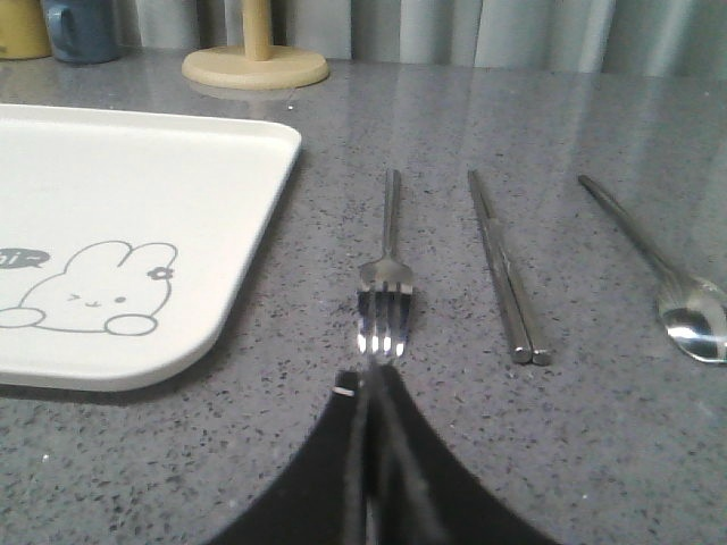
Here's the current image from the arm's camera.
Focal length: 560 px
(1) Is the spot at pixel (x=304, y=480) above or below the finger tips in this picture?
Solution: below
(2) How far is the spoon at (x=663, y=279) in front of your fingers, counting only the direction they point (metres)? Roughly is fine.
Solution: 0.16m
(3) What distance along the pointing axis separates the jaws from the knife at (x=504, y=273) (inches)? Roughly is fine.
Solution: 6in
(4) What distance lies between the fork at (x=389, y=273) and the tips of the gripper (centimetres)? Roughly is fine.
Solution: 14cm
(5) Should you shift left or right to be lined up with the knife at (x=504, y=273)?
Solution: right
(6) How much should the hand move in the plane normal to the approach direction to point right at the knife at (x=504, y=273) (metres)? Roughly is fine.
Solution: right: 0.07m, down: 0.03m
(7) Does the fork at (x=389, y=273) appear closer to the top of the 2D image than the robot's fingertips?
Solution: yes
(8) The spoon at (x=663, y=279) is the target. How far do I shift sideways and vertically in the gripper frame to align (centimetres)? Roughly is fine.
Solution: right: 14cm, down: 4cm
